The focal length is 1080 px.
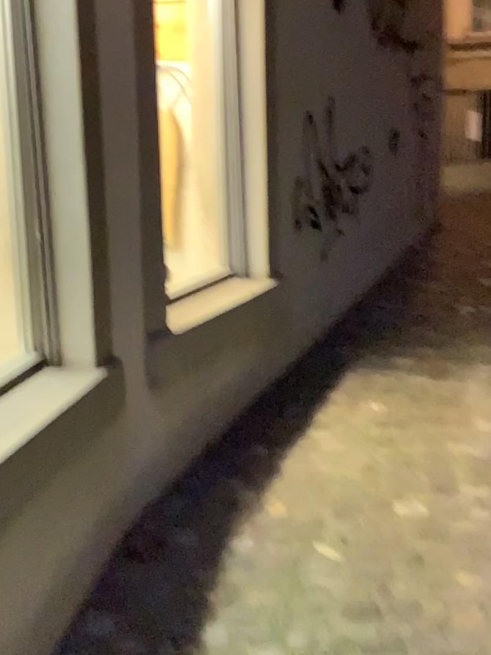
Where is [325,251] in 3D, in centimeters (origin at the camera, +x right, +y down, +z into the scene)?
(33, -31, 450)

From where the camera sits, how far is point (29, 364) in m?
2.59

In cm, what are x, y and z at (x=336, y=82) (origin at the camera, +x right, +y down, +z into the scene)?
(39, -105, 468)

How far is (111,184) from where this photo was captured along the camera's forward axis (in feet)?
9.04

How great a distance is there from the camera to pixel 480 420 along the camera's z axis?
3596 mm

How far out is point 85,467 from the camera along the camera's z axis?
258 cm

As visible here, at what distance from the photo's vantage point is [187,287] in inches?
141

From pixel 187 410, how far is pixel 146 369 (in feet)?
1.08

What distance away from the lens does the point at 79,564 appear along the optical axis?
2546 mm

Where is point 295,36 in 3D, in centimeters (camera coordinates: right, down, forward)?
(19, -110, 410)

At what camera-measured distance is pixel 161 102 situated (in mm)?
3115

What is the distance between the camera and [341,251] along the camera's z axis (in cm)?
477

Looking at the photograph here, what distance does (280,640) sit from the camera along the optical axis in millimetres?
2365
